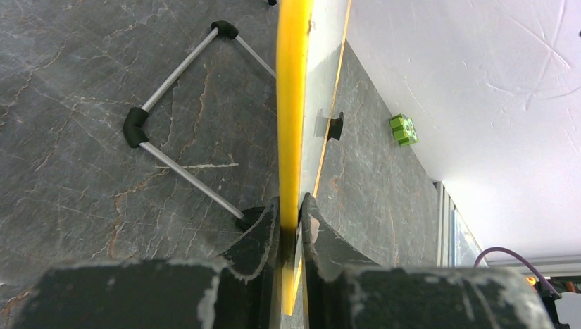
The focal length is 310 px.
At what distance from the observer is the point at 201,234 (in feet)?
0.678

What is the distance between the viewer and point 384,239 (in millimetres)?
391

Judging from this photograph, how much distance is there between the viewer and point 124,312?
0.103 feet

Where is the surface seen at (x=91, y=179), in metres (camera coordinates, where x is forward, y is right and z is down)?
(0.168, -0.109, 0.008)

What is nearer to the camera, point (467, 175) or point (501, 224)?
point (467, 175)

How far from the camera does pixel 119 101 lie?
192 millimetres

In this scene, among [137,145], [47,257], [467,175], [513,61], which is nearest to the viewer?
[47,257]

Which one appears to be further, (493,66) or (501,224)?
(501,224)

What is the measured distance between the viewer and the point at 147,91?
0.683ft

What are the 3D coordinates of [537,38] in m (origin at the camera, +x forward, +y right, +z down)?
(0.429, 0.357, -0.182)

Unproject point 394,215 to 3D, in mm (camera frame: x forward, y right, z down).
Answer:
(434, 149, 73)

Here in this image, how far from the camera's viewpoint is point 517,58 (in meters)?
0.453

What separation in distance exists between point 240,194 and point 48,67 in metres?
0.142

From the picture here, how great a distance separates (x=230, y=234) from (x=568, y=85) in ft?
1.799

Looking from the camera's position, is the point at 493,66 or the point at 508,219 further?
the point at 508,219

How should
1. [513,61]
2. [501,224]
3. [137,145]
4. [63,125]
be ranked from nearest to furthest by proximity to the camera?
[63,125]
[137,145]
[513,61]
[501,224]

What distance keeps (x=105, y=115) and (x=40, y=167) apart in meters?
0.046

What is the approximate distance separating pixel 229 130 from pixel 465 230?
0.643m

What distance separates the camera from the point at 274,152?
0.284 metres

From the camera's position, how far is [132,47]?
0.685 feet

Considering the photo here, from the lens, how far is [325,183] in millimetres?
331

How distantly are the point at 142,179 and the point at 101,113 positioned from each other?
45mm

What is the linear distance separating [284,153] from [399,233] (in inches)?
15.66
